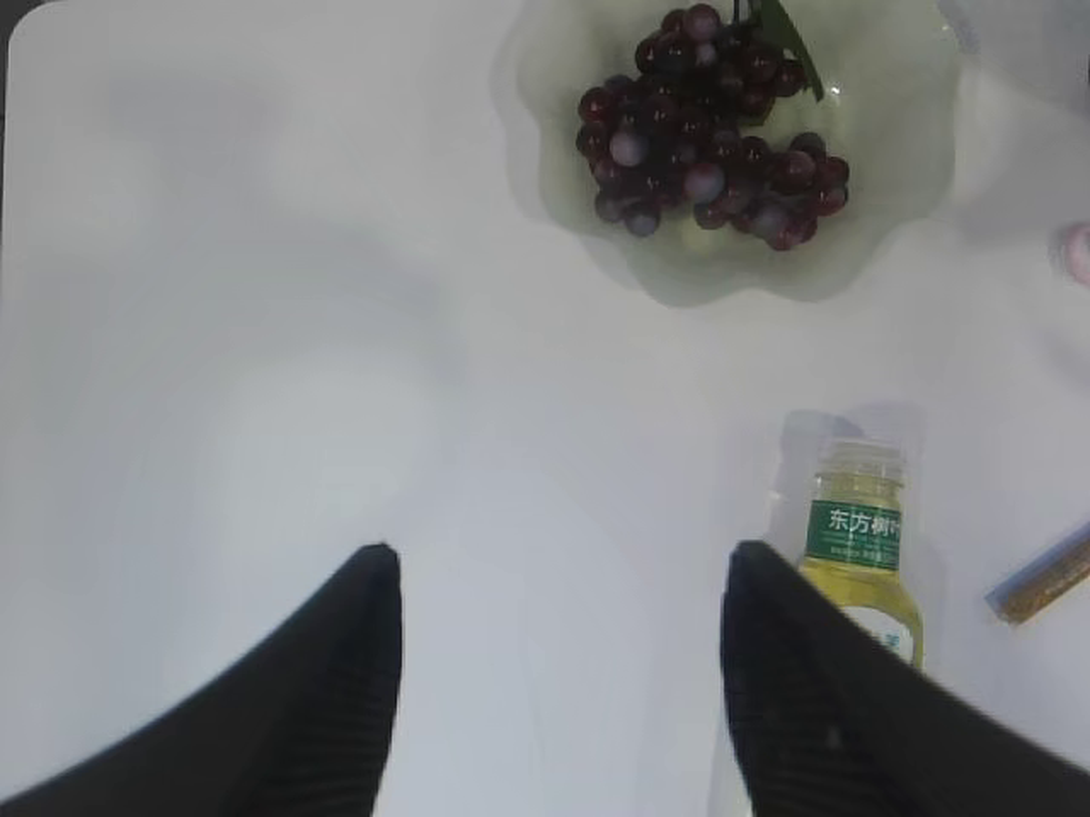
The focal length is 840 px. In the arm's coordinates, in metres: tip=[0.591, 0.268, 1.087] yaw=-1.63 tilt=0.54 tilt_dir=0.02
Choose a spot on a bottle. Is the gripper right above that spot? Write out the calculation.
Bottle: at (854, 537)
Where the gripper would land: (580, 549)
Error right in the image ≈ 0.125 m
Error up in the image ≈ 0.008 m
Image right, in the arm's axes = (cos(yaw), sin(yaw)) = (cos(-1.63), sin(-1.63)) = (-0.059, -0.998)
Image up, in the arm's axes = (-sin(yaw), cos(yaw)) = (0.998, -0.059)
Move = error right * image right + error up * image up = 0.125 * (-0.059, -0.998) + 0.008 * (0.998, -0.059) = (0.001, -0.125) m
Goal = tip + move = (0.591, 0.268) + (0.001, -0.125) = (0.592, 0.143) m
Length of the move = sqrt(0.001^2 + (-0.125)^2) = 0.125 m
Lined up (within 0.02 m)? 0.125 >= 0.02, so no
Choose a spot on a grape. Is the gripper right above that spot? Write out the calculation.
Grape: at (705, 179)
Where the gripper would land: (580, 549)
Error right in the image ≈ 0.057 m
Error up in the image ≈ 0.168 m
Image right, in the arm's axes = (cos(yaw), sin(yaw)) = (cos(-1.63), sin(-1.63)) = (-0.059, -0.998)
Image up, in the arm's axes = (-sin(yaw), cos(yaw)) = (0.998, -0.059)
Move = error right * image right + error up * image up = 0.057 * (-0.059, -0.998) + 0.168 * (0.998, -0.059) = (0.164, -0.067) m
Goal = tip + move = (0.591, 0.268) + (0.164, -0.067) = (0.755, 0.201) m
Length of the move = sqrt(0.164^2 + (-0.067)^2) = 0.177 m
Lined up (within 0.02 m)? 0.177 >= 0.02, so no
